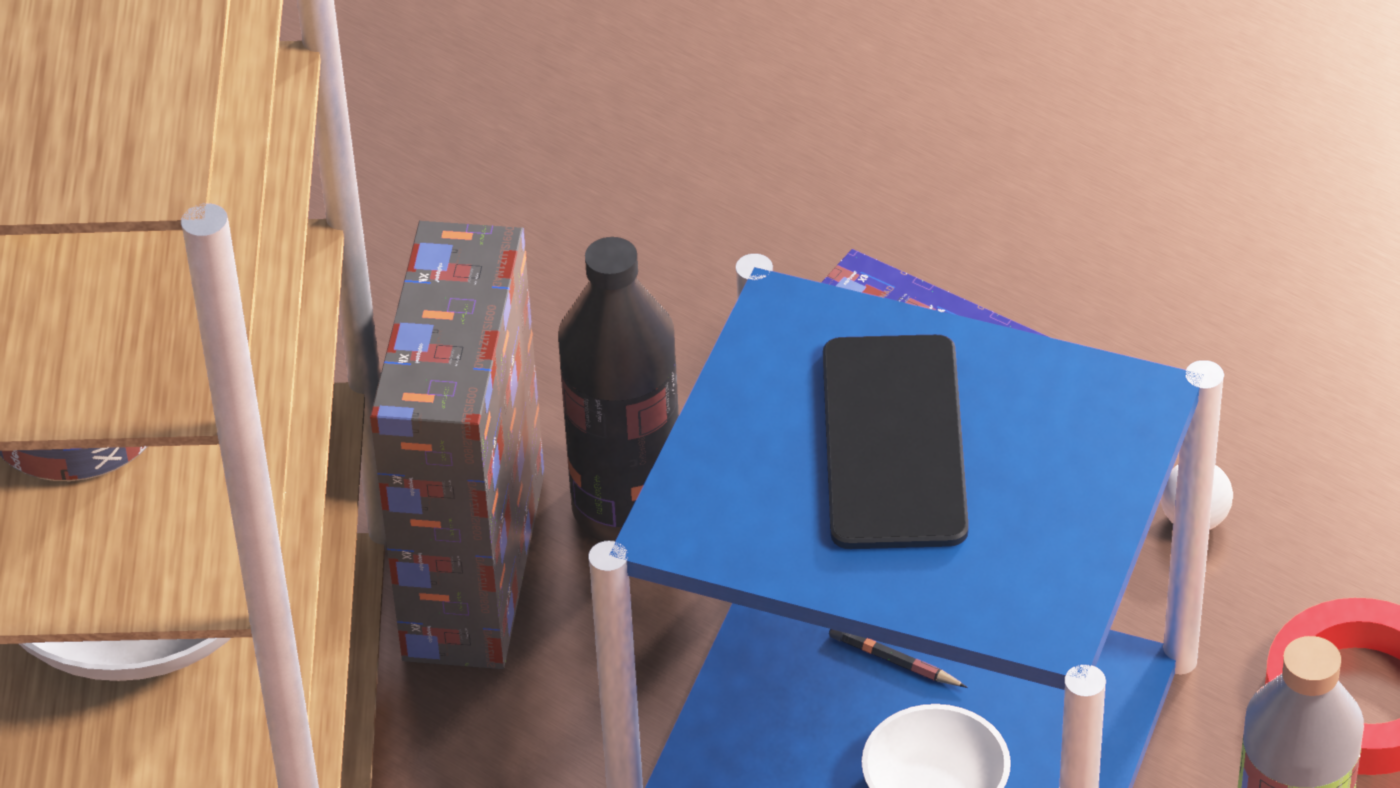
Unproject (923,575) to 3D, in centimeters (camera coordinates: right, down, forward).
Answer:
(11.5, 9.4, 209.6)

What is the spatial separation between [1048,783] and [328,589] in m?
0.420

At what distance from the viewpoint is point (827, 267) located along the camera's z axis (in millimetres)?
2595

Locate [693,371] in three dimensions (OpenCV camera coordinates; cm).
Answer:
(-0.4, -1.4, 253.5)

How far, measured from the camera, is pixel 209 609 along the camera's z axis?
1885 millimetres

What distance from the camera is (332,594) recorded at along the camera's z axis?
7.339ft

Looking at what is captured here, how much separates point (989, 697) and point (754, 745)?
139 mm

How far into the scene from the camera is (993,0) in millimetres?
2766

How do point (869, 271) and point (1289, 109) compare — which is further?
point (1289, 109)

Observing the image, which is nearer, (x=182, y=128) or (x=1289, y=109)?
(x=182, y=128)

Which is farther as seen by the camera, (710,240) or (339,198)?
(710,240)

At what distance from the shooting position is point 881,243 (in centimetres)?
260.8

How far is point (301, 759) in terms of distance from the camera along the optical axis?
1.934 metres

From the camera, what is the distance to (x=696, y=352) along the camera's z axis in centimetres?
254.6

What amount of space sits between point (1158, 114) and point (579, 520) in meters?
0.515

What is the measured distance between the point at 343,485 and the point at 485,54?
0.535 meters

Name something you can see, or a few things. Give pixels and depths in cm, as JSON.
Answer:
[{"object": "pencil", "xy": [896, 657], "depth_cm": 234.7}]

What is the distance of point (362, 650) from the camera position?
7.809 feet
